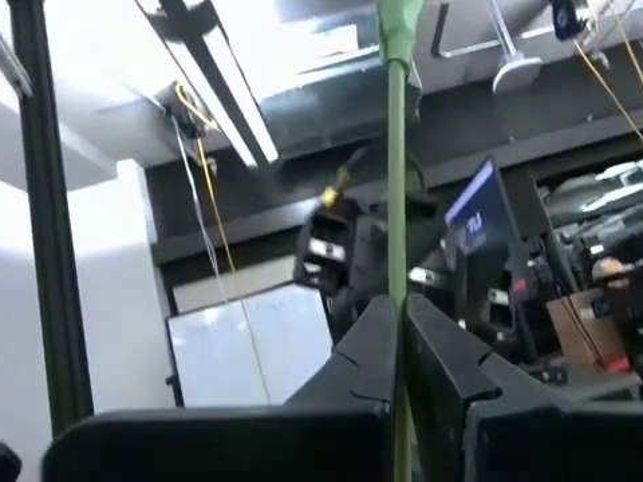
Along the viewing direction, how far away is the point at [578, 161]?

Roughly 3396 millimetres

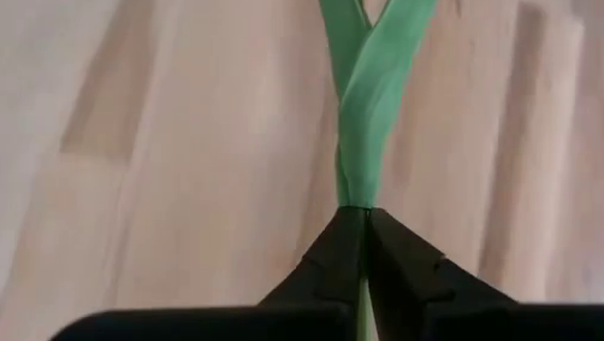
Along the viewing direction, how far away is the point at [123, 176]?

Roughly 183 millimetres

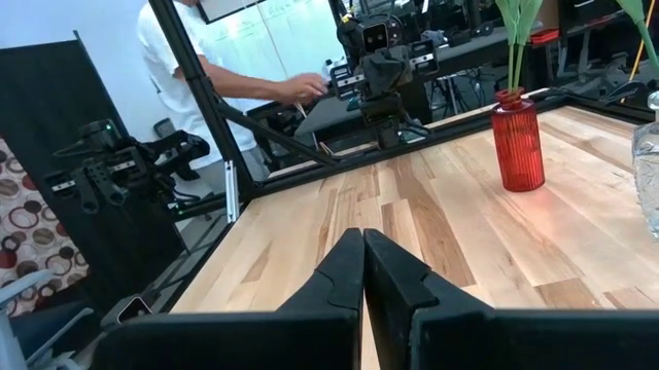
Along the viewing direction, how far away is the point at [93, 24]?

Roughly 2651 millimetres

